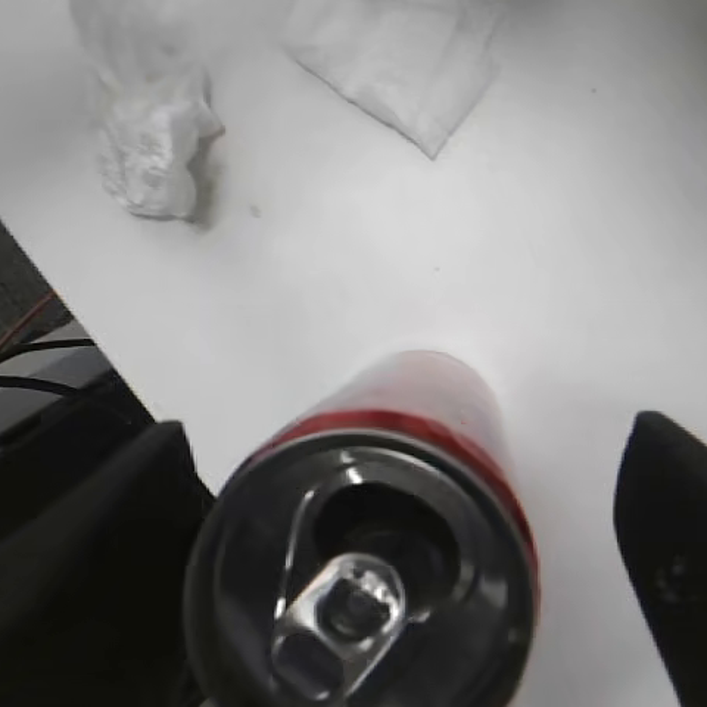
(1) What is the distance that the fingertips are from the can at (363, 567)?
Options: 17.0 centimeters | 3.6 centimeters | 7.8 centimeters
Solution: 3.6 centimeters
